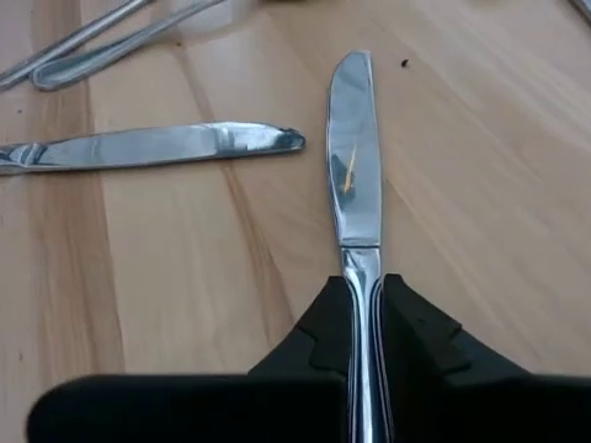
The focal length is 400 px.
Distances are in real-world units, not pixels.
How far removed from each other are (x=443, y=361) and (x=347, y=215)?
0.205ft

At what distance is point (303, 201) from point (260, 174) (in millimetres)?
20

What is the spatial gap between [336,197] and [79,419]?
94 mm

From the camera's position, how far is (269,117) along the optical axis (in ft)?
0.507

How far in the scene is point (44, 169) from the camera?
0.489ft

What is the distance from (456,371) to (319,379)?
32 millimetres

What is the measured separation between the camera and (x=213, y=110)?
0.525 ft

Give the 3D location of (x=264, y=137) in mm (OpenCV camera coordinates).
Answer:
(-11, -30, 143)

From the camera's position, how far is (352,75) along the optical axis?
155 mm

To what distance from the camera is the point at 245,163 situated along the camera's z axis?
5.61 inches

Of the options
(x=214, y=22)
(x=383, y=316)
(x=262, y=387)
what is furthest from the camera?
(x=214, y=22)

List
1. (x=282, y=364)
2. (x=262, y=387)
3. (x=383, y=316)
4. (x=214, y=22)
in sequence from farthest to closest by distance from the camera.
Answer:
(x=214, y=22) → (x=383, y=316) → (x=282, y=364) → (x=262, y=387)

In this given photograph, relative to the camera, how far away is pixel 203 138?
0.146m

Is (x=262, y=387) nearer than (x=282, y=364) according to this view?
Yes

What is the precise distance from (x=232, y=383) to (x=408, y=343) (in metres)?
0.045

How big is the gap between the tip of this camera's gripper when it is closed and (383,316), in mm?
22

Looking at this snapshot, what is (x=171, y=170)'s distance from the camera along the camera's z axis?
0.475ft

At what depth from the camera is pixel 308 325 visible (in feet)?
0.244

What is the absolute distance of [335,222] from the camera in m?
0.117

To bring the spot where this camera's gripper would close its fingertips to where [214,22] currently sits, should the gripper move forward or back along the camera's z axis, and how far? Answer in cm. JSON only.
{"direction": "forward", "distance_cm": 8.7}

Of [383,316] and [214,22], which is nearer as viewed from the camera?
[383,316]

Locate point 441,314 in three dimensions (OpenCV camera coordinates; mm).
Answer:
(30, 19, 78)

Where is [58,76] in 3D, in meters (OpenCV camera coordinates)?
(-0.102, -0.062, 0.178)

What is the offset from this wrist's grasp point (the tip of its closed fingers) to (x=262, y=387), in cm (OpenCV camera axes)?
(-2.2, -0.5, -7.4)
